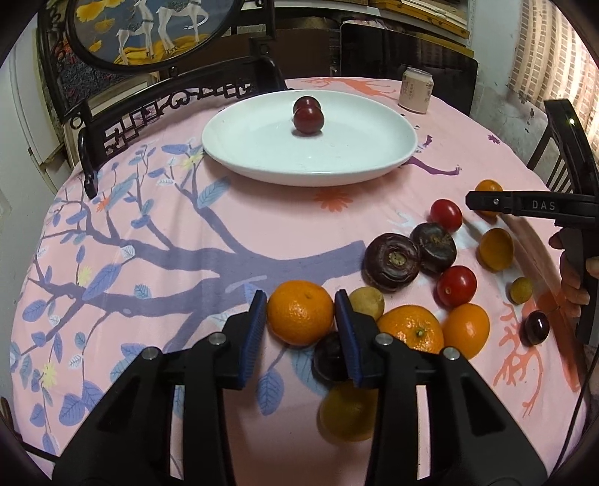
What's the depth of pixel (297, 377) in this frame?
0.115 m
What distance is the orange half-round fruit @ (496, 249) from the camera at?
0.141 m
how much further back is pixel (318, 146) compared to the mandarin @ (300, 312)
0.141 m
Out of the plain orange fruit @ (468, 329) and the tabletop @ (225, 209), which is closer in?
the plain orange fruit
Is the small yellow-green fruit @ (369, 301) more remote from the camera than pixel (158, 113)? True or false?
false
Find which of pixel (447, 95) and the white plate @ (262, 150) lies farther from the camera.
pixel (447, 95)
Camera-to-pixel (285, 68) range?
0.880 m
